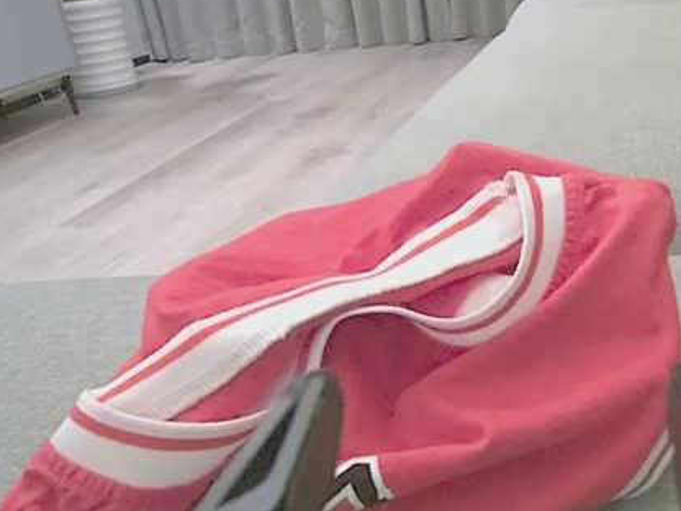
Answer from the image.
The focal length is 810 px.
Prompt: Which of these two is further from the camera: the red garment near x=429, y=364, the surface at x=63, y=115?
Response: the surface at x=63, y=115

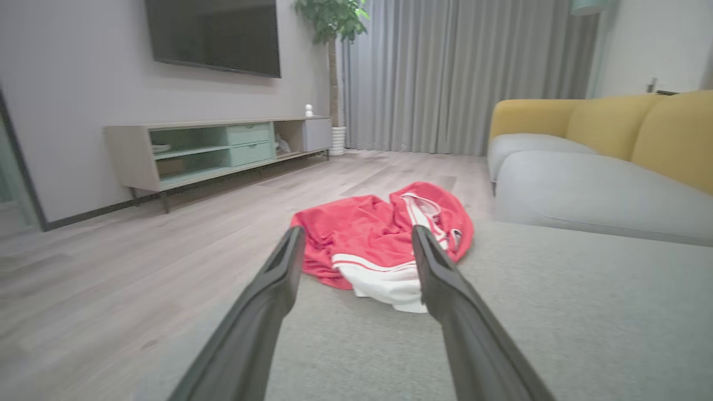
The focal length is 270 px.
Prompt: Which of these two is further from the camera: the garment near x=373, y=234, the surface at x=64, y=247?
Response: the surface at x=64, y=247

